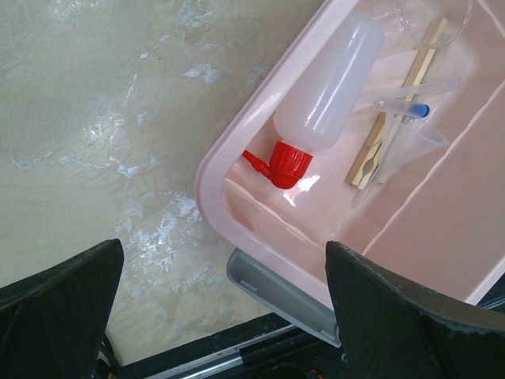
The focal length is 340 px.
(1) Would a gripper nudging the pink tub at (x=445, y=225) straight to the image's closest side edge push it right or left?
Solution: right
(2) Which side of the pink tub at (x=445, y=225) would you tap to send it toward the middle of the picture, right or left?
Solution: right
